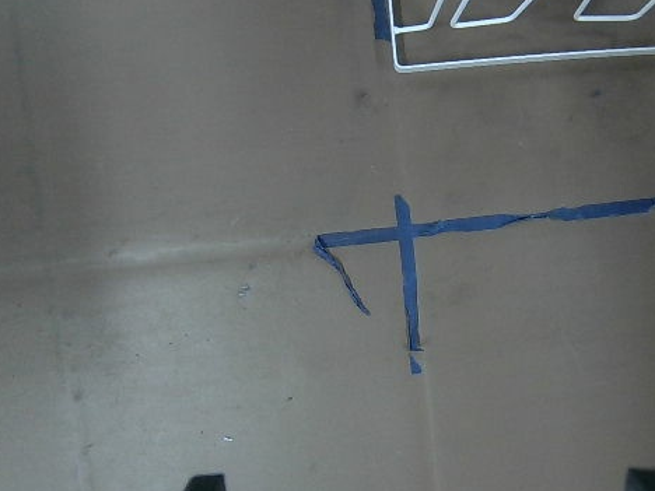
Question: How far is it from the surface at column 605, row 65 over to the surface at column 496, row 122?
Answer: ~8.7 centimeters

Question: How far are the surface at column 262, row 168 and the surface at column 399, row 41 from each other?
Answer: ~13.1 centimeters

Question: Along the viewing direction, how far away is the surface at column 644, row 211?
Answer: ~44.9 centimeters

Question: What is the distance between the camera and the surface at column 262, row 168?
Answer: ~46.4 centimeters

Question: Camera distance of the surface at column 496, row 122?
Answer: ~45.3 centimeters

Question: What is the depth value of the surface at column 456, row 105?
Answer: ~45.4 centimeters

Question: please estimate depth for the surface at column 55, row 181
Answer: ~47.3 centimeters

